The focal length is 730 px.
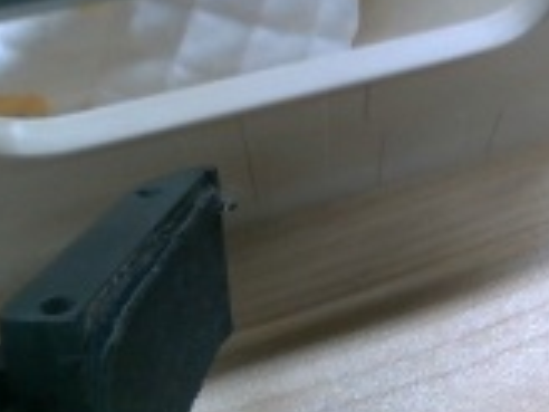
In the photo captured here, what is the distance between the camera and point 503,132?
14.3 centimetres

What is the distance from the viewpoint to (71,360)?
0.069 meters

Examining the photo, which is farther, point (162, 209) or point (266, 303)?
point (266, 303)

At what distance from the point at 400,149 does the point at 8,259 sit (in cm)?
7.3

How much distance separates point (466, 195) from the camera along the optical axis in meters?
0.154

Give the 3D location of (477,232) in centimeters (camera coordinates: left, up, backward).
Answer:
(-4.3, -0.6, -15.0)

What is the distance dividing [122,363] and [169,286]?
0.038ft

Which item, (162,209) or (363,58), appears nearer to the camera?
(162,209)

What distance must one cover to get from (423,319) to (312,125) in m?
0.048

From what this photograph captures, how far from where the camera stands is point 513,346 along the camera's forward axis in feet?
0.450

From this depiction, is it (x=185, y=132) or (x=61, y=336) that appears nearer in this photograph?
(x=61, y=336)

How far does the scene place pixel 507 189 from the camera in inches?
6.07

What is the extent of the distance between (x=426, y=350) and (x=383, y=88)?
5.4 cm

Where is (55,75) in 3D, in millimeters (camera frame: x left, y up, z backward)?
(35, 22, -127)

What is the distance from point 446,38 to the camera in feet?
0.360

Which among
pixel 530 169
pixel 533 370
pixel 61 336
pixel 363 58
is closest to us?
pixel 61 336

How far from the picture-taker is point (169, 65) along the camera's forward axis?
0.423 ft

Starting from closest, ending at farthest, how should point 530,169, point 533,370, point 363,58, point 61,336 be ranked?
1. point 61,336
2. point 363,58
3. point 533,370
4. point 530,169

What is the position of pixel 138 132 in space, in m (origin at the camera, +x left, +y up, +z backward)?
(0.019, 0.011, -0.108)

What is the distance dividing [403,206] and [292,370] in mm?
42

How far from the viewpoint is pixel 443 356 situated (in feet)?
0.452

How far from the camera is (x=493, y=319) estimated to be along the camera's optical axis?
140 mm

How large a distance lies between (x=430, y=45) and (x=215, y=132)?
0.035 m
